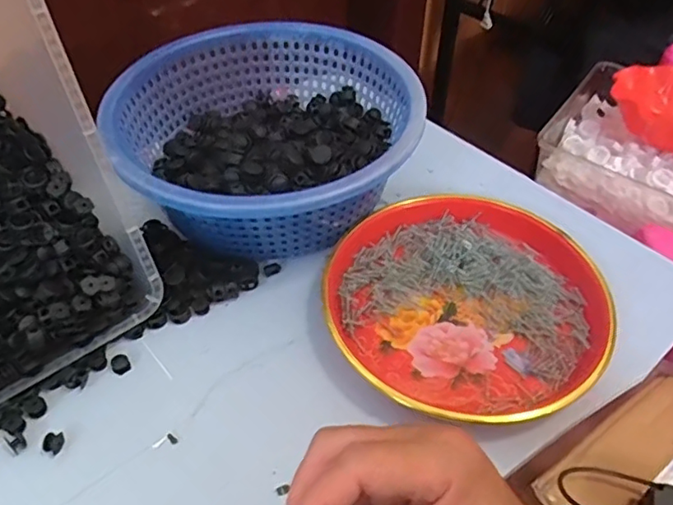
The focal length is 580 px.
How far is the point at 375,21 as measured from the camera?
153.6 centimetres

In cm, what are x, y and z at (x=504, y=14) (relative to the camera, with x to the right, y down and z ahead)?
(43.5, -61.6, 149.6)

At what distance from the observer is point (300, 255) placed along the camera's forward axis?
1.669ft

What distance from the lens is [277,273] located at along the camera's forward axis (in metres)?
0.505

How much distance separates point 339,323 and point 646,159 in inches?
30.01

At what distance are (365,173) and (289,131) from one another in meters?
0.129

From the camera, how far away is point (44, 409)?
41.2 centimetres

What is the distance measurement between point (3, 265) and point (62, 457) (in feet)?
0.459

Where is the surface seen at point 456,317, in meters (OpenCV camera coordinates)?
(0.097, 0.053, 0.471)

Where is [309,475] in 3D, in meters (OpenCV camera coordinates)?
(-0.011, 0.094, 0.244)

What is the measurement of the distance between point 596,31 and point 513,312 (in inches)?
43.54

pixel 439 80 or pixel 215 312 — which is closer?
pixel 215 312

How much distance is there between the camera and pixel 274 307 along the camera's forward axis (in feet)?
1.587

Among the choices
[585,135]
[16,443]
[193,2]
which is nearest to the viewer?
[16,443]

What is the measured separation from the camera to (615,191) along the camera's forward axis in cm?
92.0

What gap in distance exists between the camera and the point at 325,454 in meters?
0.245

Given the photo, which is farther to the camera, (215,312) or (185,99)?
(185,99)

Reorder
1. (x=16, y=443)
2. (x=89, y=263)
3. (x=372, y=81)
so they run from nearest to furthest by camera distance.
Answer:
1. (x=16, y=443)
2. (x=89, y=263)
3. (x=372, y=81)

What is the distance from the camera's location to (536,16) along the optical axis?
55.37 inches

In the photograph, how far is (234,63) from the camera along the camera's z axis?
2.022 feet

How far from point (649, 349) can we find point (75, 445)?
437 mm

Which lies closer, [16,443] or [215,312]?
[16,443]

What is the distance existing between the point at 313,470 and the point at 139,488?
19.1 centimetres
